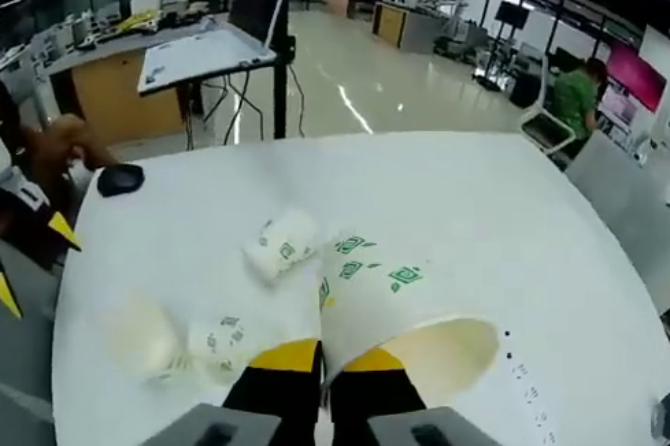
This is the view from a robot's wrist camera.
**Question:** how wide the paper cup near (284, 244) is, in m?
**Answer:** About 0.057 metres

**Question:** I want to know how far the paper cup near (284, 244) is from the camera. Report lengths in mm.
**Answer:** About 320 millimetres

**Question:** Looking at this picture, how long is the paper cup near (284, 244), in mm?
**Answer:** About 86 millimetres

